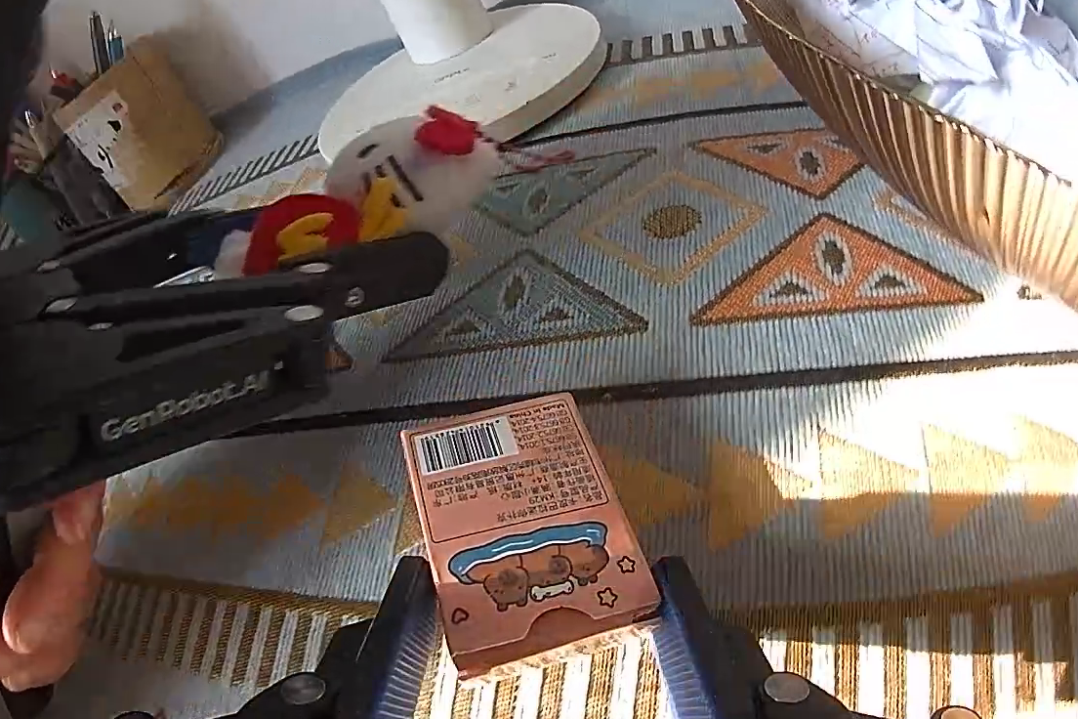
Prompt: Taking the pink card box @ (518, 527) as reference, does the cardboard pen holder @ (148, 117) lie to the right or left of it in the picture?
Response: left

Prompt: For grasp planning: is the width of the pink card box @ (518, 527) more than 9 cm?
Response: no

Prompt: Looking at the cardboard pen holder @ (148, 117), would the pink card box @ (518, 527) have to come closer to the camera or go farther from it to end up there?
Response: farther

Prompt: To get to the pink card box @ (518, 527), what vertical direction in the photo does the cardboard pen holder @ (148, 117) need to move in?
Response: down

